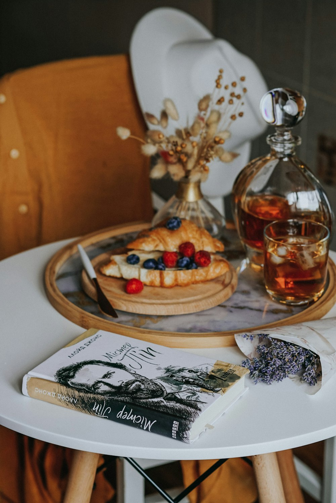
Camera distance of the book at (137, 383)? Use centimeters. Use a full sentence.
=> The book at (137, 383) lies at roughly 83.4 cm from the camera.
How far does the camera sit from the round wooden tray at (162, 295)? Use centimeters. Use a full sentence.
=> In camera coordinates, the round wooden tray at (162, 295) has a depth of 99.1 cm.
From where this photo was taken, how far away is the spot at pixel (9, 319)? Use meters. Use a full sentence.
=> The range from the camera to the spot at pixel (9, 319) is 0.979 m.
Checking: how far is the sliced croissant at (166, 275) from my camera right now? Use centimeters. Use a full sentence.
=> From where the picture was taken, the sliced croissant at (166, 275) is about 100.1 cm away.
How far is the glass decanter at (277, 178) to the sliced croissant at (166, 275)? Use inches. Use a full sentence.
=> The glass decanter at (277, 178) and the sliced croissant at (166, 275) sit about 7.1 in from each other.
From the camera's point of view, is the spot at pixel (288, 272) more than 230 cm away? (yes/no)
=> no
